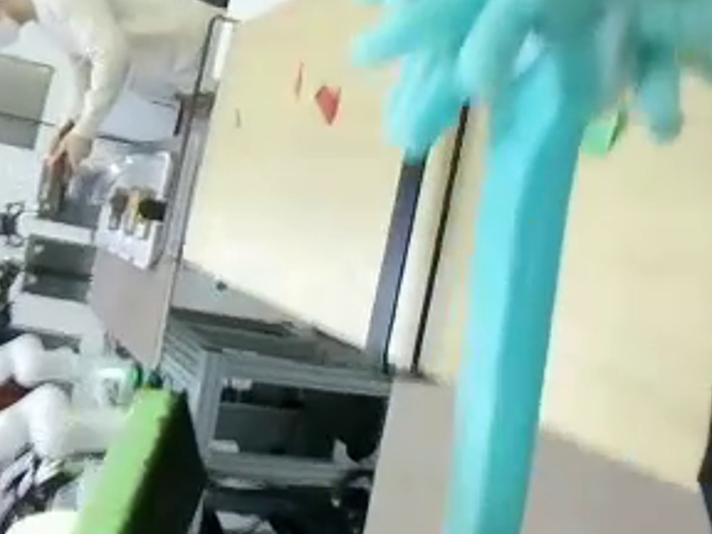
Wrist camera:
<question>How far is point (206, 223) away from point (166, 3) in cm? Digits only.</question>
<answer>188.7</answer>
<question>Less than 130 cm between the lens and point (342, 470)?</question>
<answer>Nope.</answer>
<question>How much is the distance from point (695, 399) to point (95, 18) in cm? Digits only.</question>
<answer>229.0</answer>
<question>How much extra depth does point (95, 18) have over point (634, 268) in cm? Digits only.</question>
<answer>200.4</answer>
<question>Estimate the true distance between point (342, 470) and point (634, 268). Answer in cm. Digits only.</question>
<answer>225.1</answer>
